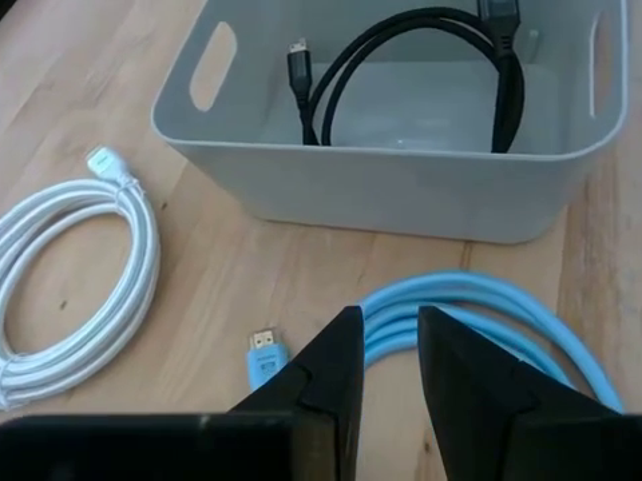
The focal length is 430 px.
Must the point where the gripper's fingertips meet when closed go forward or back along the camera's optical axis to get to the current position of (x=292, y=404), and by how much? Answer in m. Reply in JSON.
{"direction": "back", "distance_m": 0.048}

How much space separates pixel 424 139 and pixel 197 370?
18.2cm

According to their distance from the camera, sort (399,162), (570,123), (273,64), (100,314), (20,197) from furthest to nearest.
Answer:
(20,197) → (273,64) → (100,314) → (570,123) → (399,162)

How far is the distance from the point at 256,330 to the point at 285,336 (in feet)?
0.057

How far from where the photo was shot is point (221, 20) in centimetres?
24.6

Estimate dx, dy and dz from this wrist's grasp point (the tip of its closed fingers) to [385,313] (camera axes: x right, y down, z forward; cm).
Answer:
(1.4, 1.5, 9.7)

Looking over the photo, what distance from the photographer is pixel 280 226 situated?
0.844 feet

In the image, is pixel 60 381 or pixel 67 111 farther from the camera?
pixel 67 111

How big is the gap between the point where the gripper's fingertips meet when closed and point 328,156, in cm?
8.4

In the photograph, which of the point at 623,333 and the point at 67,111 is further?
the point at 67,111

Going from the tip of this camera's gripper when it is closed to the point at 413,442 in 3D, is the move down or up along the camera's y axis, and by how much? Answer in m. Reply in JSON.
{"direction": "down", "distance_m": 0.069}

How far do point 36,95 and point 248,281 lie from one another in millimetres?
284

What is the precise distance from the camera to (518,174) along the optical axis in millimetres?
152

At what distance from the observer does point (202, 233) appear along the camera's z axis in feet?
0.888

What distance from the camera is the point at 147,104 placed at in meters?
0.338

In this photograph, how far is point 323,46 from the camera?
0.292 metres

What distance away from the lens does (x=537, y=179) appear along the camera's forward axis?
0.502 feet

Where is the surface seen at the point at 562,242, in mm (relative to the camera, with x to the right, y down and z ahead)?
(120, 1, 208)

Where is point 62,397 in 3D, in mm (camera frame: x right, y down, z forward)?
(-144, 87, 247)

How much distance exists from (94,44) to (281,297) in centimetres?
31.5

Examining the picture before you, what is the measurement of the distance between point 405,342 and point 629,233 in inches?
4.78

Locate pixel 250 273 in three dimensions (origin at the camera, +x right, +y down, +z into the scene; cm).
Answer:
(-3.9, 1.9, 24.9)

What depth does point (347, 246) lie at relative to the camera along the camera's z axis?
24.0 cm

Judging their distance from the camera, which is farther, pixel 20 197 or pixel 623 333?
pixel 20 197

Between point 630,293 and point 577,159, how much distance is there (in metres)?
0.090

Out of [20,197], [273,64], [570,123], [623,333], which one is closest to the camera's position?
[623,333]

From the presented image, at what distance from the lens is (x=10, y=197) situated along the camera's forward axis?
0.334 meters
